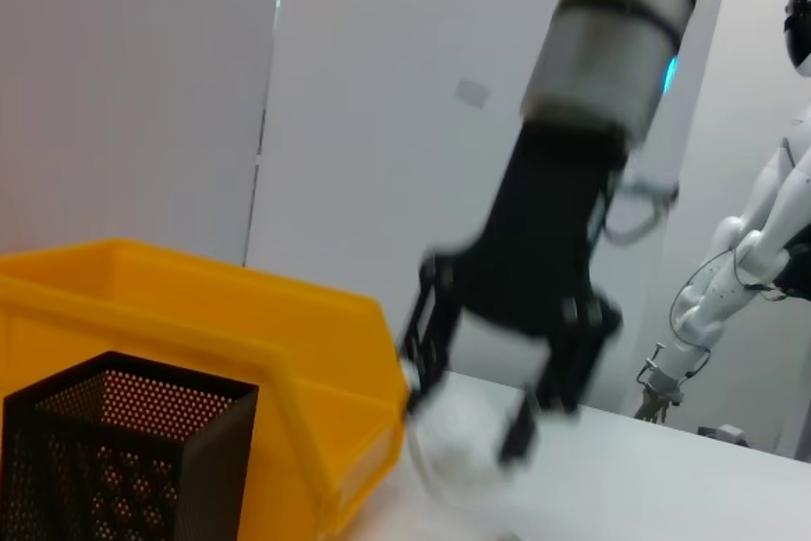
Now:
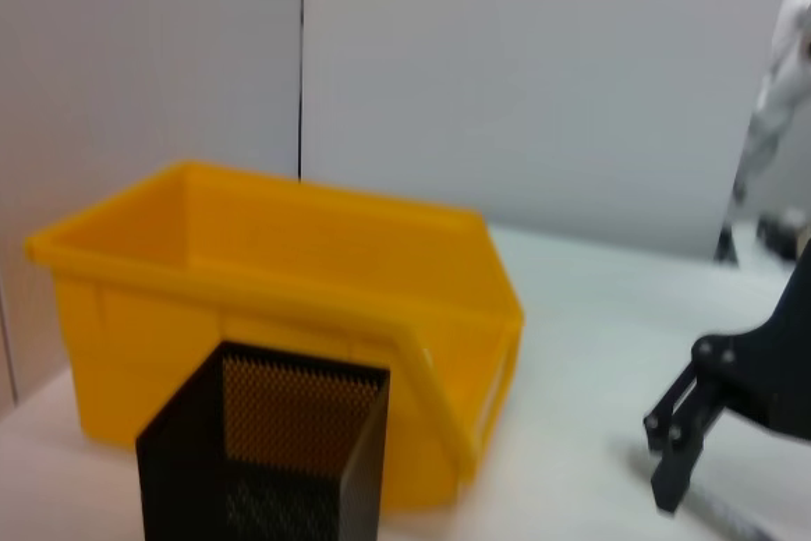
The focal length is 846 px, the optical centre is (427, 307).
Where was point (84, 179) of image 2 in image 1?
[20, 243]
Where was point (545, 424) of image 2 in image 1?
[426, 513]
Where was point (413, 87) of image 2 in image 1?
[351, 228]
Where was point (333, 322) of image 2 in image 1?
[217, 351]
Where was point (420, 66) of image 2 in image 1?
[359, 211]
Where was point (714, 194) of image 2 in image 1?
[619, 349]
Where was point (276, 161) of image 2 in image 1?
hidden
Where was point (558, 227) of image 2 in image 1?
[475, 370]
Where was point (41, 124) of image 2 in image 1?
out of view
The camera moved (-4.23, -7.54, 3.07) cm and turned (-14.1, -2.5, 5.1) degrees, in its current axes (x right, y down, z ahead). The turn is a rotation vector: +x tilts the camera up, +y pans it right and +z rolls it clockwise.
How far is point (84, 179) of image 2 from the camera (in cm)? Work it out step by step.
In image 1: (20, 243)
Lens distortion: small
Without the rotation = (20, 243) rotated by (14.1, 2.5, -5.1) degrees = (34, 66)
Shift in y = 66 - 179 = -113 px
Pixels from centre = 66 - 307 = -241 px
Depth = (focal length · move down - pixels from centre · move ahead) / shift = (846 · (-7.54) - (-241) · 3.07) / (-113) = (-6378.84 - (-739.87)) / (-113) = -5638.97 / (-113) = 49.9 cm
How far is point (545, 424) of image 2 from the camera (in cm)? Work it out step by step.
In image 1: (426, 513)
Lens distortion: small
Without the rotation = (426, 513) rotated by (14.1, 2.5, -5.1) degrees = (471, 299)
Shift in y = 299 - 424 = -125 px
Pixels from centre = 299 - 307 = -8 px
Depth = (focal length · move down - pixels from centre · move ahead) / shift = (846 · (-7.54) - (-8) · 3.07) / (-125) = (-6378.84 - (-24.56)) / (-125) = -6354.28 / (-125) = 50.8 cm
